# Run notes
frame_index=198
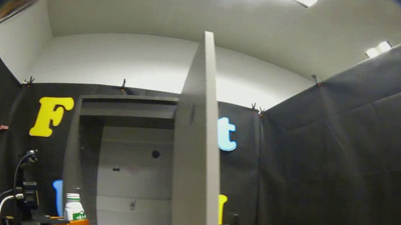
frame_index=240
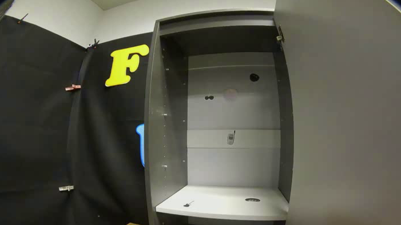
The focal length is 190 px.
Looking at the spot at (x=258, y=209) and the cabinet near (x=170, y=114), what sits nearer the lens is the spot at (x=258, y=209).
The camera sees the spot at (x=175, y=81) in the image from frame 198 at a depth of 144cm.
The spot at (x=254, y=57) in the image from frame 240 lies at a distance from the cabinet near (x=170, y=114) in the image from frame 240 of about 40cm.
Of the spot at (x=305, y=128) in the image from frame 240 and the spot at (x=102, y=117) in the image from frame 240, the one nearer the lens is the spot at (x=305, y=128) in the image from frame 240.
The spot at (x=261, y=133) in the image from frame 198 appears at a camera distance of 125cm.
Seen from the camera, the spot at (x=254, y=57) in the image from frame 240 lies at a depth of 65cm.
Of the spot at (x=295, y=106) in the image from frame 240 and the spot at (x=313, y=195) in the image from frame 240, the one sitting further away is the spot at (x=295, y=106) in the image from frame 240.
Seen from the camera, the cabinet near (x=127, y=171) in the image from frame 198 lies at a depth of 65cm.
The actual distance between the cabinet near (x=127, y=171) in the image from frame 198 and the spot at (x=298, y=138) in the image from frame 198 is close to 90cm.
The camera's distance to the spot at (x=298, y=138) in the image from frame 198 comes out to 92cm.
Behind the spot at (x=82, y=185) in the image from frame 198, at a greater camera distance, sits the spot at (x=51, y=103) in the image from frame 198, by 35cm.
